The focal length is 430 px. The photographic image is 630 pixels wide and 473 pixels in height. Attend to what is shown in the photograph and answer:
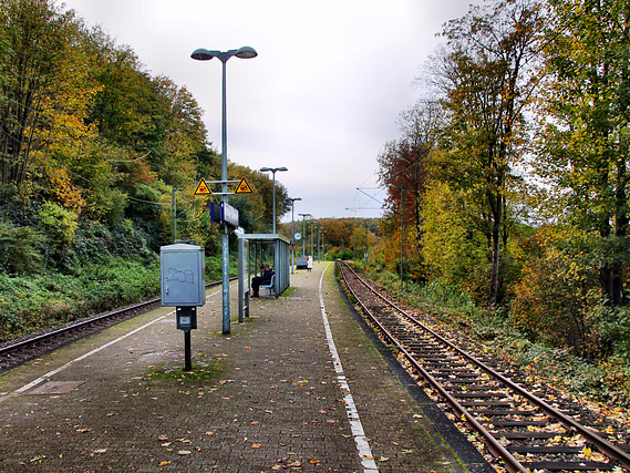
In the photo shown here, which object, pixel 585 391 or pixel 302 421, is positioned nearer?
pixel 302 421

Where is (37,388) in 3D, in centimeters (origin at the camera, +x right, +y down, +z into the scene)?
(-437, 238, 662)

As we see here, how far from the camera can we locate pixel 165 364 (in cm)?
802

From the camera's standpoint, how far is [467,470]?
14.3 ft

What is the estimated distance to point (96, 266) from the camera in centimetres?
2047

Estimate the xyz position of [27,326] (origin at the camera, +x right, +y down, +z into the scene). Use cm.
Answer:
(-779, 243, 1139)

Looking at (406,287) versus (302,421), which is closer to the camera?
(302,421)

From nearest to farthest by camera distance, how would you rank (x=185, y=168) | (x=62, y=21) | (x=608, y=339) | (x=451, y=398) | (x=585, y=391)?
(x=451, y=398) → (x=585, y=391) → (x=608, y=339) → (x=62, y=21) → (x=185, y=168)

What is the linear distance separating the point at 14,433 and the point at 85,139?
64.2ft

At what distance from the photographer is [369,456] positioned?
14.8 ft

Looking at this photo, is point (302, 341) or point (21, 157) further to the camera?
point (21, 157)

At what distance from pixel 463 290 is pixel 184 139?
1325 inches

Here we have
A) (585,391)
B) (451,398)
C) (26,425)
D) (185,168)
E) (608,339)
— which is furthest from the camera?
(185,168)

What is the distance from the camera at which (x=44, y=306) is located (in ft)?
41.9

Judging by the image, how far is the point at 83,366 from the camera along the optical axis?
26.0 feet

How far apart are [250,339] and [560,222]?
9.32 metres

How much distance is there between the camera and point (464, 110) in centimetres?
1747

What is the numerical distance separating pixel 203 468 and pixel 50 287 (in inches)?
560

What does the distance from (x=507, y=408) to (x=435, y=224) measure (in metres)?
21.6

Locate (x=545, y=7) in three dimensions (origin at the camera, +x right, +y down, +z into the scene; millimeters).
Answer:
(7370, -7344, 13943)

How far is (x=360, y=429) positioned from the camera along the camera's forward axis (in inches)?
207

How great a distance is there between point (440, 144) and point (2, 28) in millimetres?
16797

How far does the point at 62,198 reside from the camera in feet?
68.4
